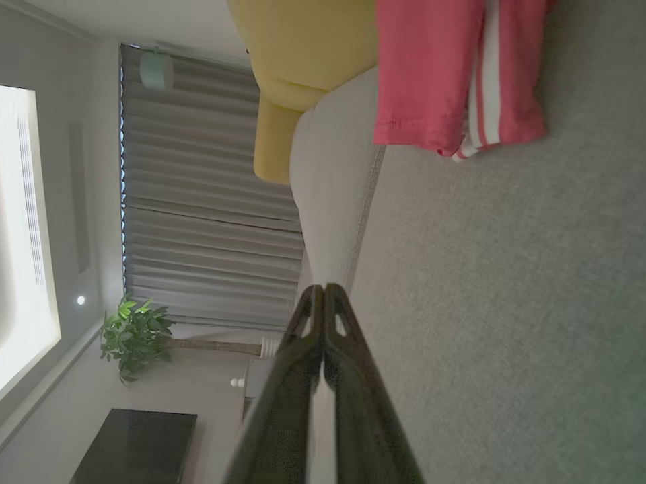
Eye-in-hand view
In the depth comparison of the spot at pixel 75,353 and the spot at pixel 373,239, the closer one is the spot at pixel 373,239.
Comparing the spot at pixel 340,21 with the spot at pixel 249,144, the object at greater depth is the spot at pixel 249,144.
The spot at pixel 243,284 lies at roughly 3.89 m from the camera.
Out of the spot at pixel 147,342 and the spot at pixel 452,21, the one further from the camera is the spot at pixel 147,342.
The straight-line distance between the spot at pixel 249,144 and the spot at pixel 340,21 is 3.00 m.
